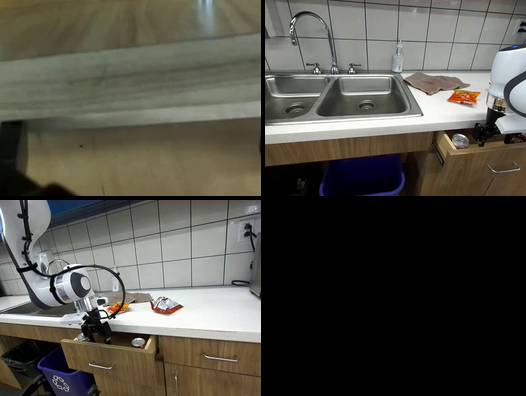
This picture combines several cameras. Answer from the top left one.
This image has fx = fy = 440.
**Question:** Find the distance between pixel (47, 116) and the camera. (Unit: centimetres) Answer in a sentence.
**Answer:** Measured from the camera, pixel (47, 116) is 14.7 cm away.

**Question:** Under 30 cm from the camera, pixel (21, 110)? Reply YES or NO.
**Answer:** YES.

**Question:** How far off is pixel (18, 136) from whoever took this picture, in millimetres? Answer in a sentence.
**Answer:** Pixel (18, 136) lies at roughly 132 mm from the camera.

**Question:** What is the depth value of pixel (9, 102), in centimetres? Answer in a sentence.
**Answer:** Measured from the camera, pixel (9, 102) is 14.6 cm away.

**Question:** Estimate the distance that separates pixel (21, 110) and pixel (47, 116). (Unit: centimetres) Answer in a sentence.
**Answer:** Between pixel (21, 110) and pixel (47, 116), the distance is 0.9 cm.

